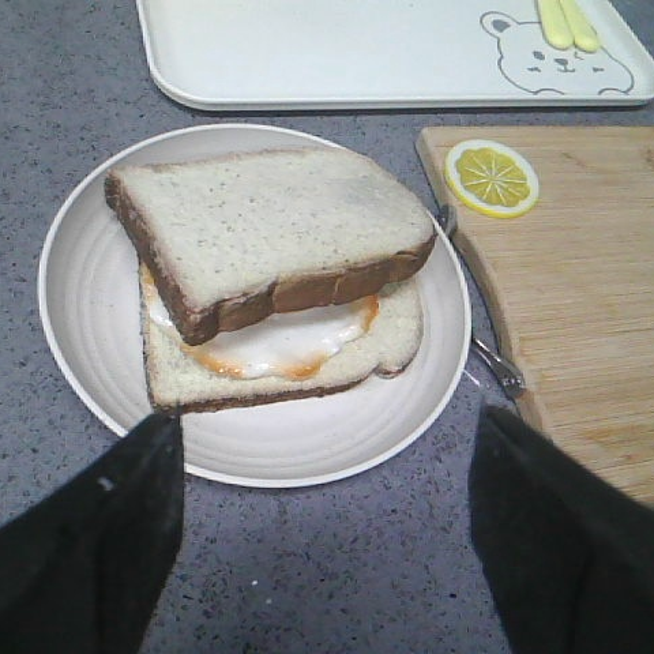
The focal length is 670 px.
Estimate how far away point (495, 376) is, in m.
0.34
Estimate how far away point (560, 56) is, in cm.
51.0
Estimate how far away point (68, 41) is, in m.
0.41
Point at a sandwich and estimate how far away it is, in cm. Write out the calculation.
Position in the image: (284, 255)
Opposite edges: (140, 291), (427, 257)
Size in pixels = √((427 − 140)² + (291 − 257)²) = 289 px
Actual size ≈ 13.1 cm
Depth = focal length × actual size / size in pixels = 670 × 13.1 / 289 = 30.4 cm
